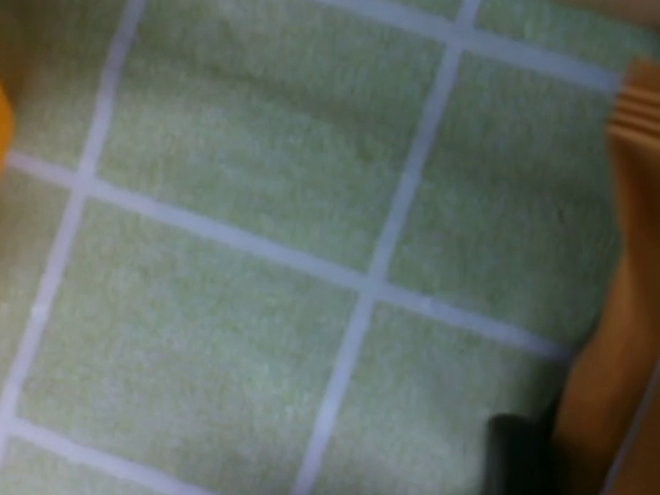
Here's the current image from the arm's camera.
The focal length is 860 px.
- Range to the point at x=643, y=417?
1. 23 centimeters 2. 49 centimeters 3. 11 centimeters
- 3. 11 centimeters
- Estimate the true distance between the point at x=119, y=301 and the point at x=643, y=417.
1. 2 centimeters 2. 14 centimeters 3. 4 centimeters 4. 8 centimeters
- 4. 8 centimeters
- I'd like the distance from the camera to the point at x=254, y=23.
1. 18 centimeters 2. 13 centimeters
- 2. 13 centimeters
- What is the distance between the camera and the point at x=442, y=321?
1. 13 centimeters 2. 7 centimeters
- 1. 13 centimeters
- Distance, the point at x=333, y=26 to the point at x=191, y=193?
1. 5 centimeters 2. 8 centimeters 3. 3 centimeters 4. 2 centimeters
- 3. 3 centimeters
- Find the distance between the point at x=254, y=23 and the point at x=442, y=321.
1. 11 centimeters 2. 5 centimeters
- 2. 5 centimeters
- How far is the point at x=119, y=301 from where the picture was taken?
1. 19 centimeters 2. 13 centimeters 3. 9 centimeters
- 2. 13 centimeters
